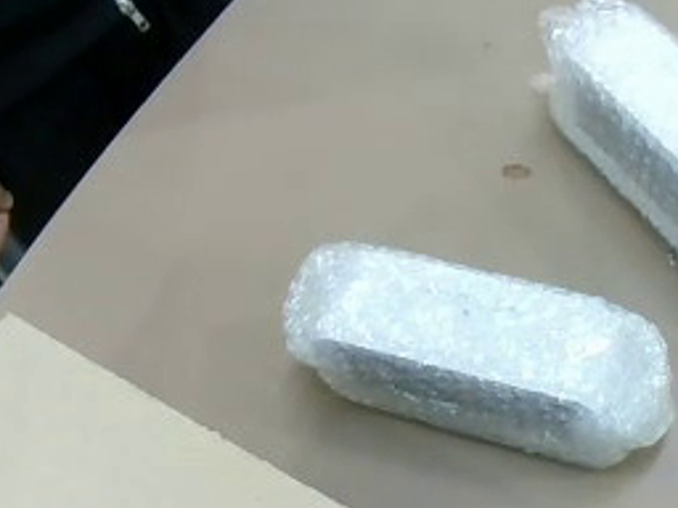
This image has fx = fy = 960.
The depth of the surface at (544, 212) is 0.511 m.
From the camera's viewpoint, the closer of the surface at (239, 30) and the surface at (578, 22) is the surface at (578, 22).
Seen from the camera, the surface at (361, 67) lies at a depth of 0.591 m.
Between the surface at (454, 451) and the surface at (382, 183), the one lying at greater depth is the surface at (382, 183).
